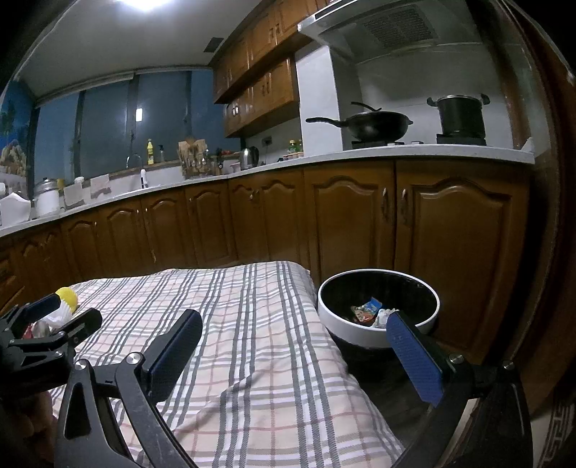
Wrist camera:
Is it pixel (163,195) or pixel (224,256) that's farther from the camera?
[a] pixel (224,256) [b] pixel (163,195)

[a] pixel (224,256)

Along the viewing direction, how far away is pixel (113,315)?
[a] 48.3 centimetres [b] 34.3 centimetres

[b] 34.3 centimetres

checking depth order, pixel (201,191) or pixel (350,147) nearer the camera?
[a] pixel (201,191) [b] pixel (350,147)

[b] pixel (350,147)

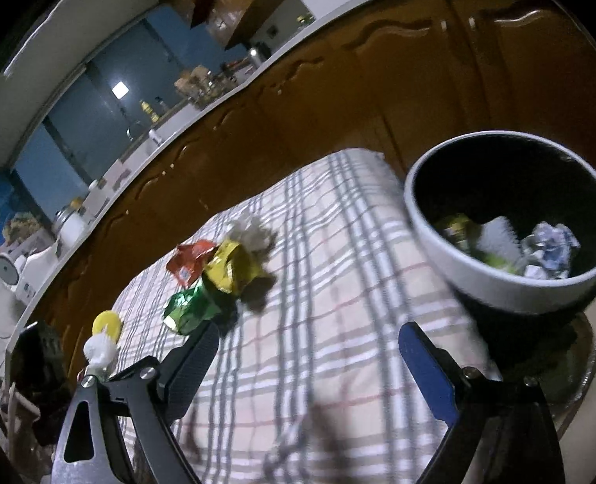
Is it pixel (204,246) or pixel (283,69) that's farther from the camera?
[a] pixel (204,246) [b] pixel (283,69)

[b] pixel (283,69)

Along the viewing direction, how far away is pixel (271,156)?
[a] 250.7 centimetres [b] 405.2 centimetres [c] 655.0 centimetres [d] 155.1 centimetres

[d] 155.1 centimetres

checking depth order, pixel (318,270) or pixel (392,245) nearer the camera?
[a] pixel (318,270) [b] pixel (392,245)

[b] pixel (392,245)

